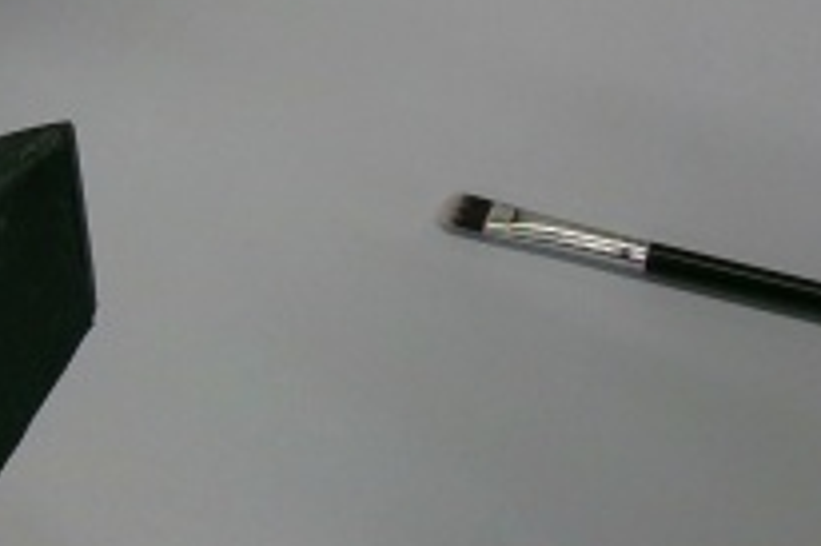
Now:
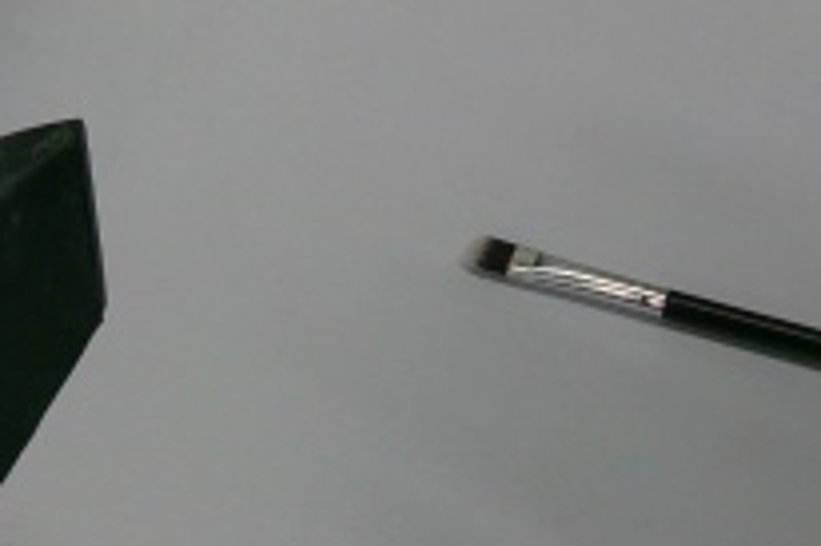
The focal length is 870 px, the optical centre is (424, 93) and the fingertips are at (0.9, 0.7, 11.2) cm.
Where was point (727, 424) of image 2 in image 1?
[711, 378]
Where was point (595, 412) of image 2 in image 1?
[577, 370]
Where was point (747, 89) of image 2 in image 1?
[728, 40]
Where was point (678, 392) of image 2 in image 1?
[661, 347]
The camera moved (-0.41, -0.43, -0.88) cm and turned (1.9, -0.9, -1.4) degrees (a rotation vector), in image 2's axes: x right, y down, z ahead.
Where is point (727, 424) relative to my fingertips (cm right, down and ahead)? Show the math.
Same point in image 1: (711, 378)
Lens distortion: small
Without the rotation = (711, 378) rotated by (-1.9, 0.9, 1.4) degrees = (722, 419)
Parallax in x = 722 - 727 = -5 px, too small to triangulate
Depth by eye: about 19.6 cm
Right of the camera = (x - centre x) * depth / focal length = (727 - 424) * 19.6 / 870 = 6.8 cm
Down from the camera = (y - centre y) * depth / focal length = (424 - 93) * 19.6 / 870 = 7.5 cm
From the fingertips = (right, down, depth) - fingertips = (6.8, 7.5, 19.6) - (0.9, 0.7, 11.2) = (5.9, 6.8, 8.4) cm
Between the fingers? no
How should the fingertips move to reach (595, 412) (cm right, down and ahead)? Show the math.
Same point in image 1: (577, 370)
Lens distortion: small
Without the rotation = (577, 370) rotated by (-1.9, 0.9, 1.4) degrees = (586, 407)
Parallax in x = 586 - 595 = -9 px, too small to triangulate
Depth by eye: about 20.2 cm
Right of the camera = (x - centre x) * depth / focal length = (595 - 424) * 20.2 / 870 = 4.0 cm
Down from the camera = (y - centre y) * depth / focal length = (412 - 93) * 20.2 / 870 = 7.4 cm
From the fingertips = (right, down, depth) - fingertips = (4.0, 7.4, 20.2) - (0.9, 0.7, 11.2) = (3.1, 6.7, 9.0) cm
Between the fingers? no
